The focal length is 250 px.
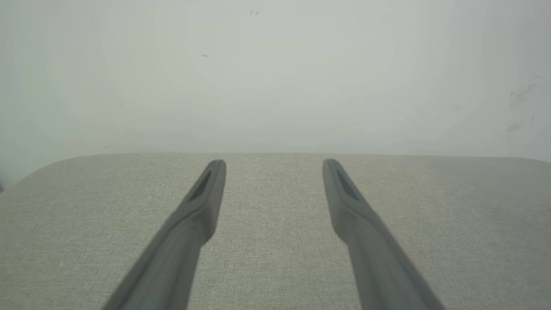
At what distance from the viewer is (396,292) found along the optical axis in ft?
0.18

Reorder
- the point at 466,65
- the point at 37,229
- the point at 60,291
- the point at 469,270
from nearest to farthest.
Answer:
the point at 60,291 < the point at 469,270 < the point at 37,229 < the point at 466,65

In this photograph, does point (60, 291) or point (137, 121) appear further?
point (137, 121)

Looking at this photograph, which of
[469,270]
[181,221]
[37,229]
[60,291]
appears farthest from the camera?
[37,229]

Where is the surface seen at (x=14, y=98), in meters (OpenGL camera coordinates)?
(-0.618, 0.134, -0.563)

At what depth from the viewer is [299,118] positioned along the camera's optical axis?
2.031ft

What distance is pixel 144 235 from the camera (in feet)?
0.90

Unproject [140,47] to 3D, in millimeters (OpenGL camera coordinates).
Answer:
(-293, 235, -529)

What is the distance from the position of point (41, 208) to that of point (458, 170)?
0.65m

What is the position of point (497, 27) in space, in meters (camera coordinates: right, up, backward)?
(0.533, 0.306, -0.541)

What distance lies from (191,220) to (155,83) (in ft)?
1.90

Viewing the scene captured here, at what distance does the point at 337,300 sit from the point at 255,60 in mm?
490

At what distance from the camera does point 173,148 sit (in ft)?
2.09

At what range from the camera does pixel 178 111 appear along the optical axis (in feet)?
1.95

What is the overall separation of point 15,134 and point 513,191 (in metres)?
1.07

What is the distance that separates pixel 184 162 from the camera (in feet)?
1.44

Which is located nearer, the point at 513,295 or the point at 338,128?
the point at 513,295

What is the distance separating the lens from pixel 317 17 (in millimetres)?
519

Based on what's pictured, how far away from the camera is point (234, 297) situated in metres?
0.22

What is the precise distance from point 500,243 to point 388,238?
0.32m

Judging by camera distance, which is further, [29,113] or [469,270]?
[29,113]

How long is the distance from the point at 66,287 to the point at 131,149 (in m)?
0.47

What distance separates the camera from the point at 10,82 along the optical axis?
0.55 m
